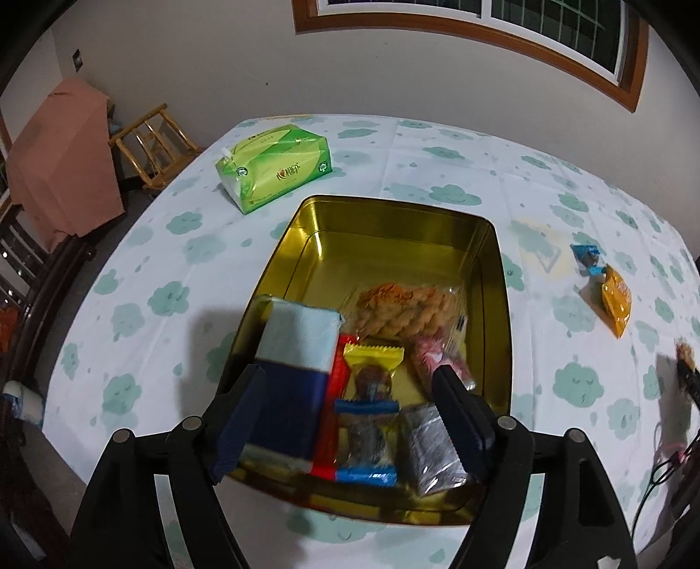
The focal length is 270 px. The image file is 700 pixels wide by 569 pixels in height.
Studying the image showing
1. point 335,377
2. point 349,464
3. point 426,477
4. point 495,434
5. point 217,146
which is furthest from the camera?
point 217,146

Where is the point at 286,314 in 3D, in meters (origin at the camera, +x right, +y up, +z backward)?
(-0.046, -0.012, -0.195)

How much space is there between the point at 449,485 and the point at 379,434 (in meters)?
0.06

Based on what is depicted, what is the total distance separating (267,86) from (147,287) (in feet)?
3.96

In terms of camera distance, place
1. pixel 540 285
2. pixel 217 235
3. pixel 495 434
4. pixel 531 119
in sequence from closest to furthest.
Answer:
1. pixel 495 434
2. pixel 540 285
3. pixel 217 235
4. pixel 531 119

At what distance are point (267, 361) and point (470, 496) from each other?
174 millimetres

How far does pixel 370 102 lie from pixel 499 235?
3.361ft

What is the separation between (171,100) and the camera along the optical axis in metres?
1.00

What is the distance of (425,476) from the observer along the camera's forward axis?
0.428ft

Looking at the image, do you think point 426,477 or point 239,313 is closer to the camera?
point 426,477

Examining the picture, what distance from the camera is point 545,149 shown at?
2.720 feet

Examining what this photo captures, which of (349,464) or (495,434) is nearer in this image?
(495,434)

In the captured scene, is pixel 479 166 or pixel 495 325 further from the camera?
pixel 479 166

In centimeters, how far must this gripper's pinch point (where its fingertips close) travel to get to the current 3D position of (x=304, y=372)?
5.1

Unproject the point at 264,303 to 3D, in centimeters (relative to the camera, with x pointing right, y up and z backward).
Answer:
(-6.3, -0.5, -19.6)

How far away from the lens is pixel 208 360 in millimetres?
209

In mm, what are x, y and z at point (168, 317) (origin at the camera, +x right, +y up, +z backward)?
(-187, -21, -235)

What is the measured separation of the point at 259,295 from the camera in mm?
188

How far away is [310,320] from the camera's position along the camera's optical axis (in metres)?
0.19

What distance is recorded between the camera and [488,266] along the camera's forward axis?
0.21 meters

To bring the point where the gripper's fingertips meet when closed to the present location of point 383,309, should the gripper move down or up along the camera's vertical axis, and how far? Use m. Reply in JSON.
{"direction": "up", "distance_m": 0.026}

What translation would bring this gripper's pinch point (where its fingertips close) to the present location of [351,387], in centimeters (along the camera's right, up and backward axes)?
(0.2, -2.6, -4.5)

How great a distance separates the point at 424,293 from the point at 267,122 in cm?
55.0

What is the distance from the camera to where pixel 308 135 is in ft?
0.98

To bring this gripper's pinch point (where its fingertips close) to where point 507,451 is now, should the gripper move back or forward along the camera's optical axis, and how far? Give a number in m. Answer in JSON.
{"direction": "back", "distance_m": 0.074}

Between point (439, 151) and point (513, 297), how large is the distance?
27.9 cm

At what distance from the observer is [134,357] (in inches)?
8.31
